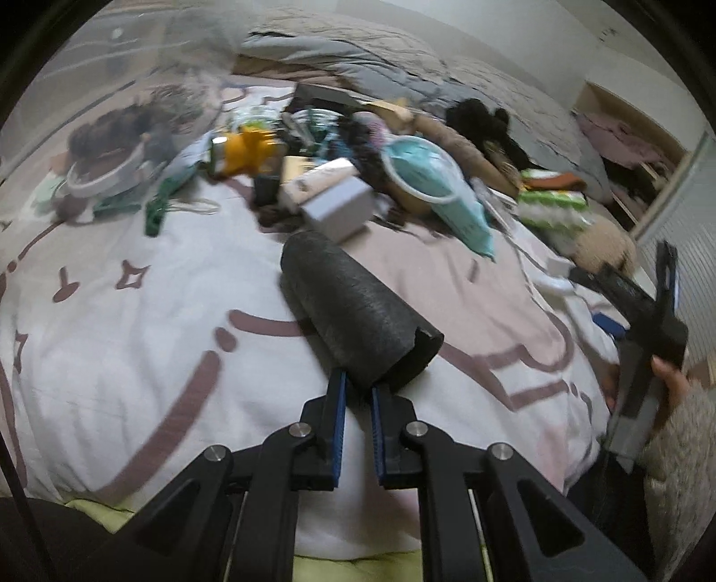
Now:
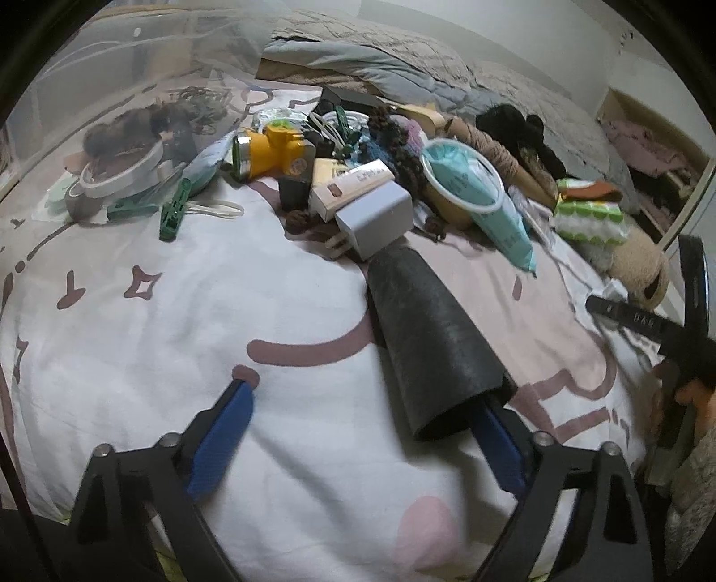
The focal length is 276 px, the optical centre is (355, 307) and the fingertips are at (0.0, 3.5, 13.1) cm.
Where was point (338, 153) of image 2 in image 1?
[306, 151]
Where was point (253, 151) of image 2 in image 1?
[228, 151]
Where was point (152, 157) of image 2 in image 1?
[135, 158]
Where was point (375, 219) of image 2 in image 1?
[337, 211]
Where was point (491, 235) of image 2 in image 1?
[450, 223]
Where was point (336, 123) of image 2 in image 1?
[306, 121]
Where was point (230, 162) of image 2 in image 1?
[207, 161]
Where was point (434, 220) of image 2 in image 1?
[395, 210]
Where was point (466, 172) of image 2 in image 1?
[426, 166]
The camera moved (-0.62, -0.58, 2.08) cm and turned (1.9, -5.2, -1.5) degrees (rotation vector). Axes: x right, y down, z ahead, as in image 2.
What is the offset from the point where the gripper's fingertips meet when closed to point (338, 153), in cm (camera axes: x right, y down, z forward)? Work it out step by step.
Match in image 1: (306, 151)
Lens distortion: too large to triangulate
Depth by eye: about 21.9 cm
Right of the camera: about -1.6 cm
Down from the camera: about -13.7 cm
From the fingertips = (right, down, depth) - fingertips = (-1.6, -13.7, 21.9) - (0.0, 3.5, 13.1) = (-1.6, -17.2, 8.8) cm
If I closed now, would that point be between the fingertips? no
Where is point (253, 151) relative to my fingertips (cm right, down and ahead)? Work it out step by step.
Match in image 1: (228, 151)
Lens distortion: too large to triangulate
Depth by eye: about 19.9 cm
Right of the camera: about -8.9 cm
Down from the camera: about -13.4 cm
From the fingertips = (right, down, depth) - fingertips = (-8.9, -13.4, 19.9) - (0.0, 3.5, 13.1) = (-8.9, -16.9, 6.8) cm
If I closed now, would that point be between the fingertips? no
